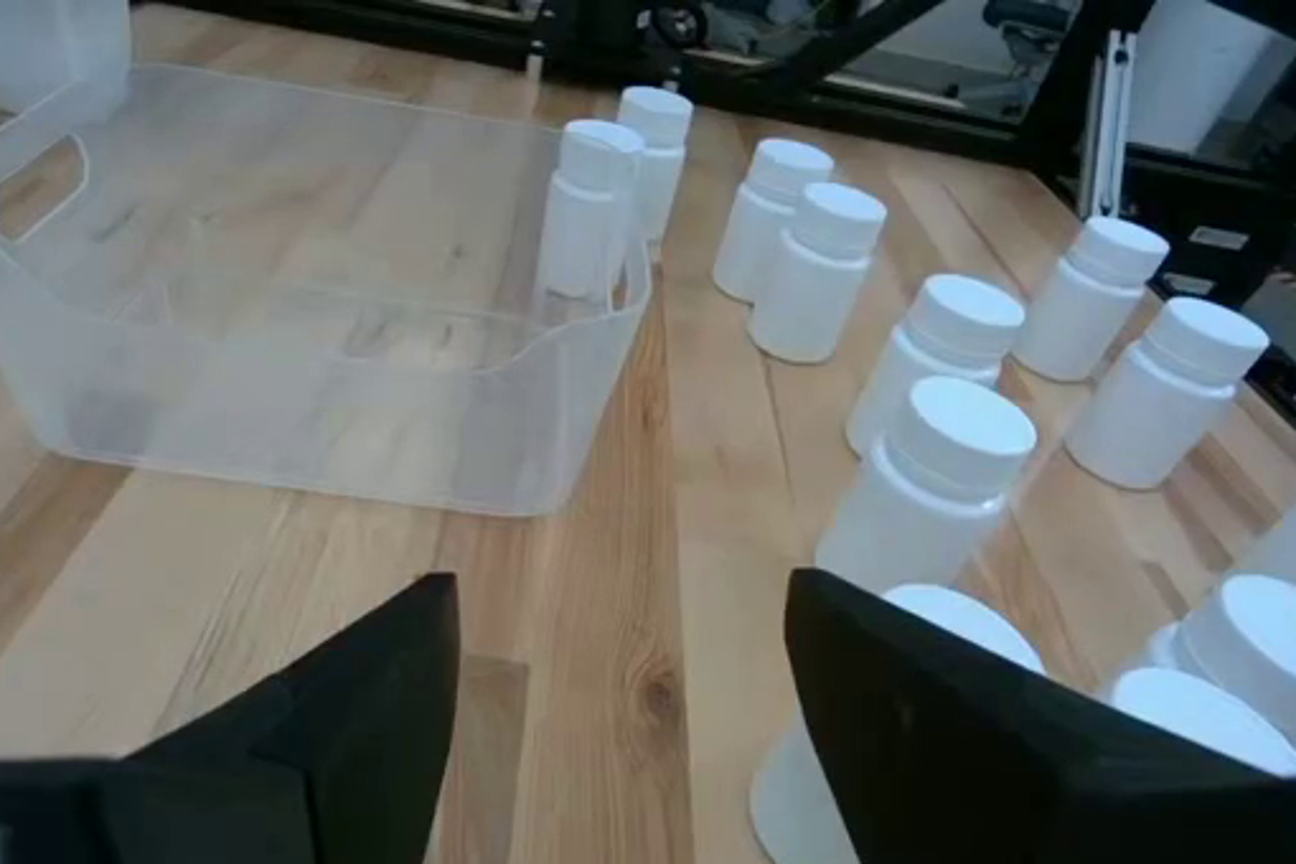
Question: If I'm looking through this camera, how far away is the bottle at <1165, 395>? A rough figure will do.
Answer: The depth is 31 cm.

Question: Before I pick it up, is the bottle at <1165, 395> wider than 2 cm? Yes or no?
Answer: Yes.

